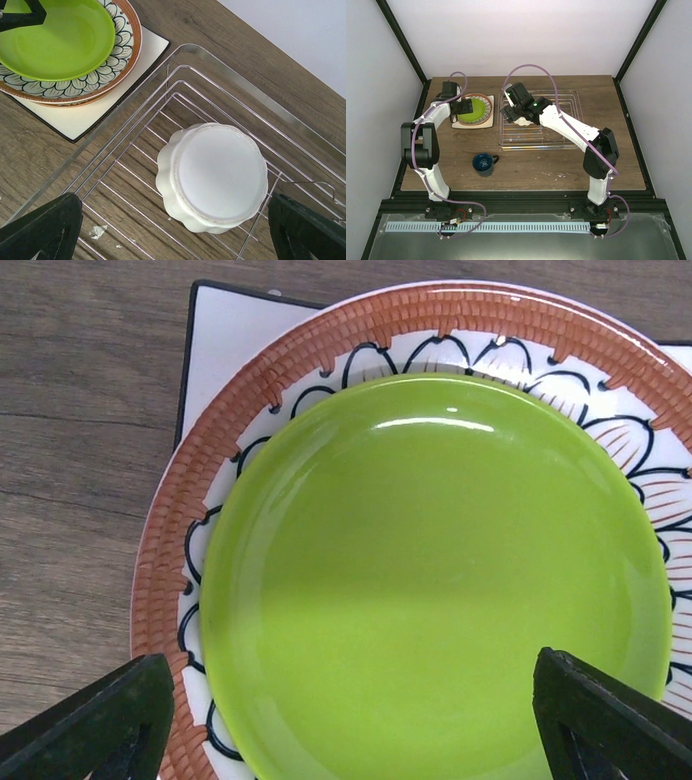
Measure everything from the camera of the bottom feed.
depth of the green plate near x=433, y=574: 0.143 m
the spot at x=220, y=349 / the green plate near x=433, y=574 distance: 0.117 m
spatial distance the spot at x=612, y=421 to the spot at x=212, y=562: 0.148 m
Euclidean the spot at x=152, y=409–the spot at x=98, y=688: 0.138 m
